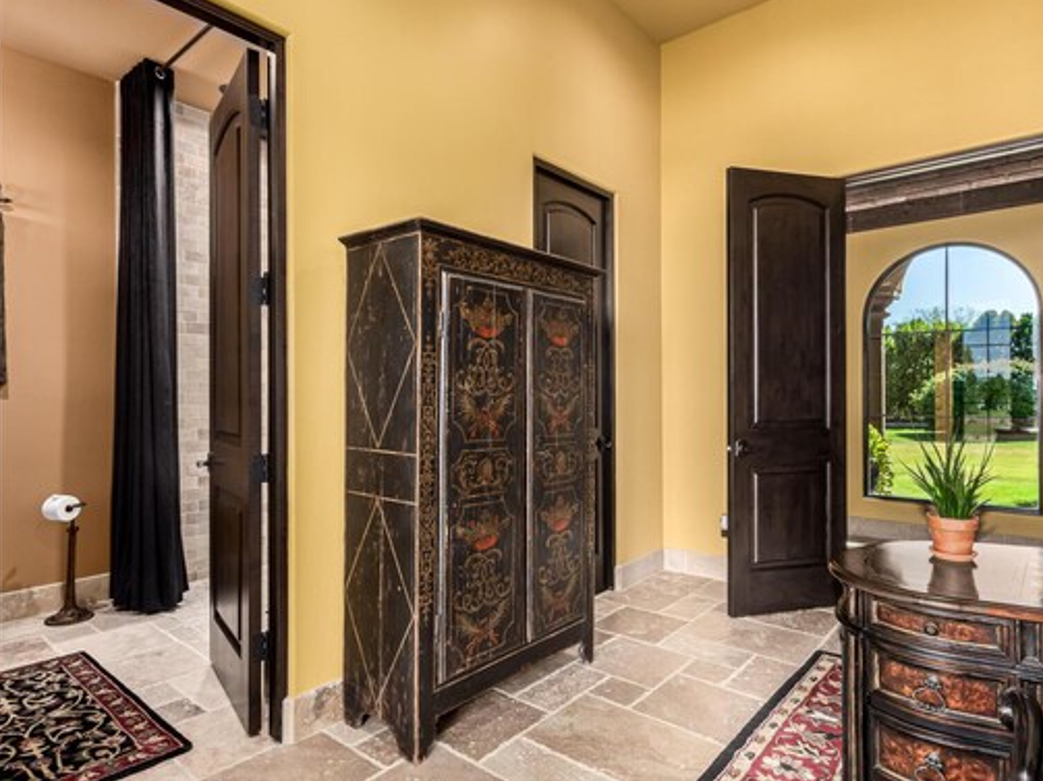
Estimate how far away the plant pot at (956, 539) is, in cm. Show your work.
Edge pixels: (927, 524), (979, 524)
Actual size: about 16.1 cm
Size in the image = 979 - 927 = 52 px
Focal length: about 620 px
Depth = focal length * actual size / size in the image = 620 * 16.1 / 52 = 192.0 cm
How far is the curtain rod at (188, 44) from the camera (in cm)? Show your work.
Edge pixels: (165, 67), (210, 24)
Actual size: about 36.7 cm
Size in the image = sqrt((210 - 165)^2 + (67 - 24)^2) = 62 px
Depth = focal length * actual size / size in the image = 620 * 36.7 / 62 = 367.0 cm
